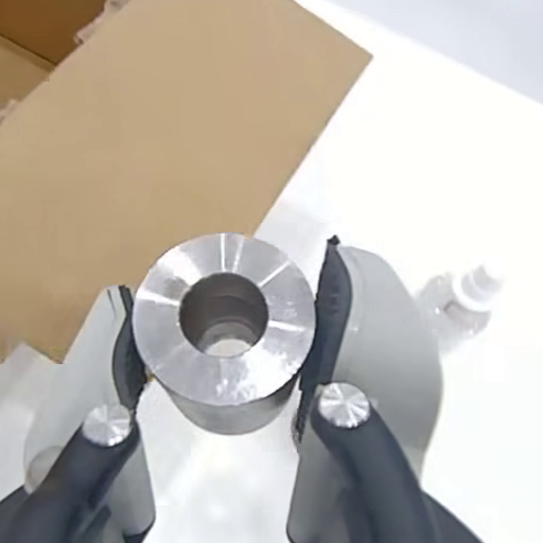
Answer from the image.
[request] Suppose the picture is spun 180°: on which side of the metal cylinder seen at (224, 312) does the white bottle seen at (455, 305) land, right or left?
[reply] left
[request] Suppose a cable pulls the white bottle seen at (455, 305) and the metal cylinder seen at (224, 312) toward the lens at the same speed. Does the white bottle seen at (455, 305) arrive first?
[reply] no
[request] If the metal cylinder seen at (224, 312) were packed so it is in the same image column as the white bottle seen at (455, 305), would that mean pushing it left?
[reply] no
